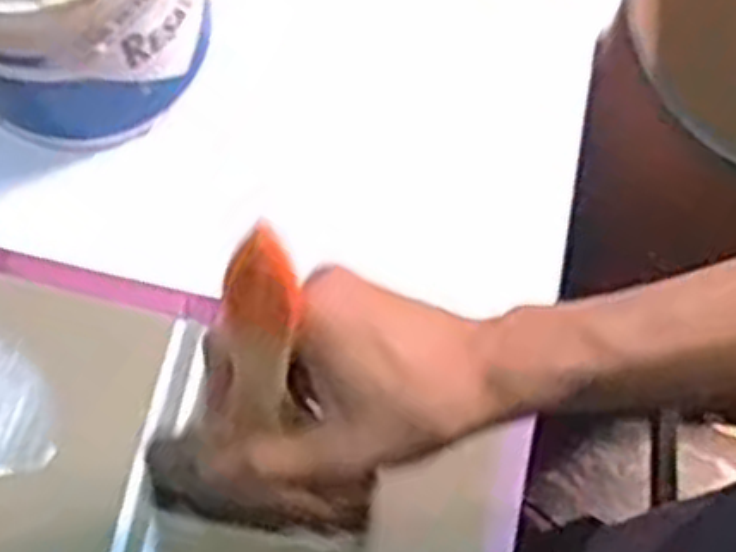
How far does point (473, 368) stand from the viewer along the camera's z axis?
45.7 cm

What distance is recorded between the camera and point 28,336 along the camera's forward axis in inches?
23.95

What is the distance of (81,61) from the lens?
2.222 ft

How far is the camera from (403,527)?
568mm

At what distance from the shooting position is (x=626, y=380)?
45.6 centimetres

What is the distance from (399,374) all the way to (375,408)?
0.02 m

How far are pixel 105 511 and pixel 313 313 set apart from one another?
215 mm

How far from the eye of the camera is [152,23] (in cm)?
68.9

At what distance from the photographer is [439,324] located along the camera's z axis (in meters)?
0.46

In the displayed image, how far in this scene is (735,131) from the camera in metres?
1.04

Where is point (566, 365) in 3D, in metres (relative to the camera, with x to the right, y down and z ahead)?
(0.075, 0.033, 0.452)

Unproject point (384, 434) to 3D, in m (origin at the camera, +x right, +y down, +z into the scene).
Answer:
(0.006, 0.060, 0.460)

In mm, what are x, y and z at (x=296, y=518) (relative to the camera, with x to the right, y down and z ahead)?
(-31, 103, 514)

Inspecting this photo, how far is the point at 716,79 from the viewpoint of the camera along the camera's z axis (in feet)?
3.43
